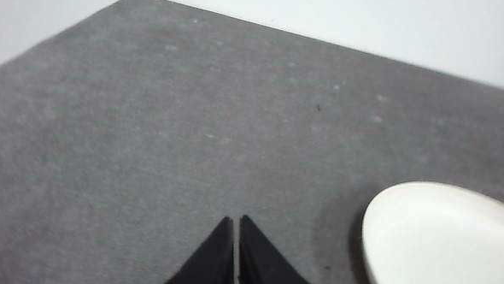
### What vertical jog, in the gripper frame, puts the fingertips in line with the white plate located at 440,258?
0.126 m down

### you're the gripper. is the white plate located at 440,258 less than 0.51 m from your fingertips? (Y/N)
Y

